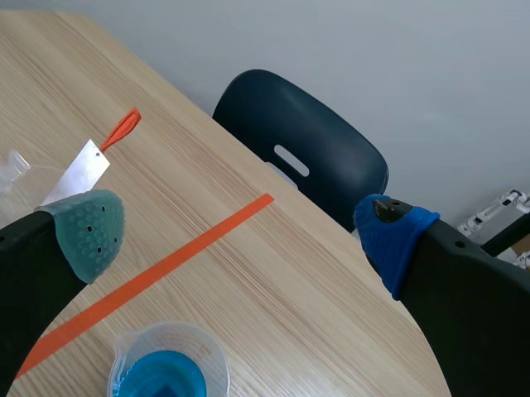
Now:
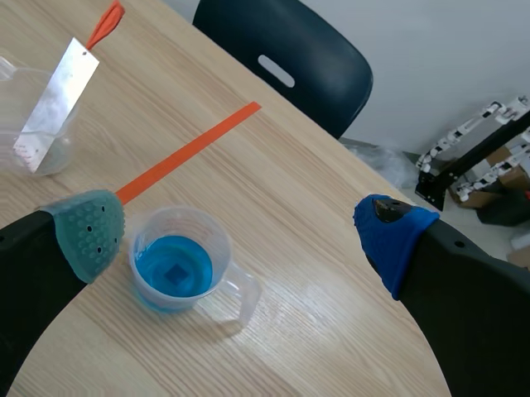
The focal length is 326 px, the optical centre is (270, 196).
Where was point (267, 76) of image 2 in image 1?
[282, 165]
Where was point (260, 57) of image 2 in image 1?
[276, 147]
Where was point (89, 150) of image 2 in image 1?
hidden
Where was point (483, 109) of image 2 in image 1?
[502, 197]
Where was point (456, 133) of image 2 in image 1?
[476, 220]
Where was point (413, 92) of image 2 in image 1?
[429, 178]
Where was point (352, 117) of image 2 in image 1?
hidden
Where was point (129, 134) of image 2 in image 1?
[136, 227]
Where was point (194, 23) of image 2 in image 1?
[213, 116]
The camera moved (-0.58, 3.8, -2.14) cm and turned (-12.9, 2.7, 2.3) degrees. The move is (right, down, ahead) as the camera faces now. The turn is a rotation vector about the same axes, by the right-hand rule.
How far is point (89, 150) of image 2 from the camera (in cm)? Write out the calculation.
Same point in image 1: hidden, so can't triangulate
Depth ≈ 40.7 cm
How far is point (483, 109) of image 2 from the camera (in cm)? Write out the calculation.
Same point in image 1: (502, 197)
Lens distortion: small
With the camera's turn undone = (502, 197) rotated by (12.9, -2.7, -2.3) degrees = (484, 114)
Parallax in y = 114 - 109 = 5 px, too small to triangulate
Depth ≈ 151.9 cm
